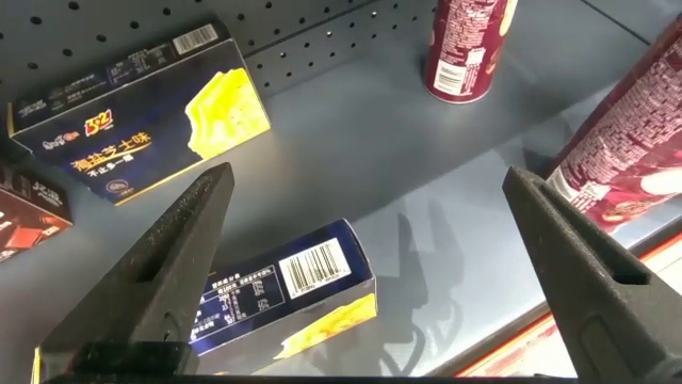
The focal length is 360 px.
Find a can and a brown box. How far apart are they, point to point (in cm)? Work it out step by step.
Can: pixel (472, 21), depth ≈ 25.5 cm
Brown box: pixel (34, 206), depth ≈ 27.5 cm
Offset across the image ≈ 35.9 cm
Depth offset = 27.5 − 25.5 = 2.0 cm
Distance = √(offset across the image² + depth offset²) = √(35.9² + 2.0²) = 36.0 cm
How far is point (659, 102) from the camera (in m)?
0.163
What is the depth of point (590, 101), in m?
0.332
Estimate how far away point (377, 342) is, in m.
0.244
